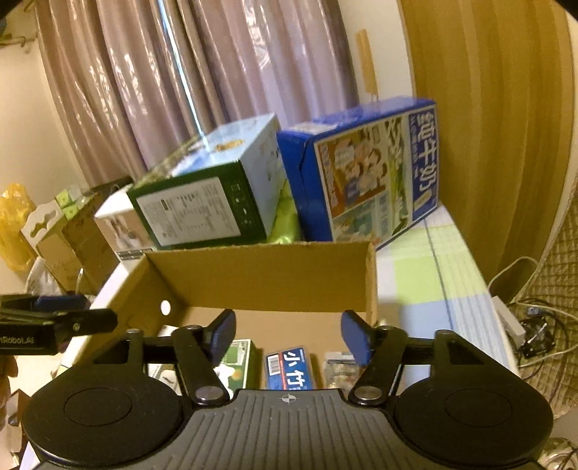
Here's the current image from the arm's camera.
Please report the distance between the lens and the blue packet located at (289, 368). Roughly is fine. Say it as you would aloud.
thirty centimetres
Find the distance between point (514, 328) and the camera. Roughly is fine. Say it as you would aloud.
forty-six centimetres
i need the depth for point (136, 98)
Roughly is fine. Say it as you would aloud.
one hundred sixteen centimetres
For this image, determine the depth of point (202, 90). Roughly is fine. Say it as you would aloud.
one hundred thirteen centimetres
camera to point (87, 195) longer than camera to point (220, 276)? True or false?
true
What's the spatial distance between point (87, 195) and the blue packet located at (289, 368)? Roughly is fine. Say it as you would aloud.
one hundred forty-five centimetres
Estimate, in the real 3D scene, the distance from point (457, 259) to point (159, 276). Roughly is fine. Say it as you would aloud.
fifty centimetres
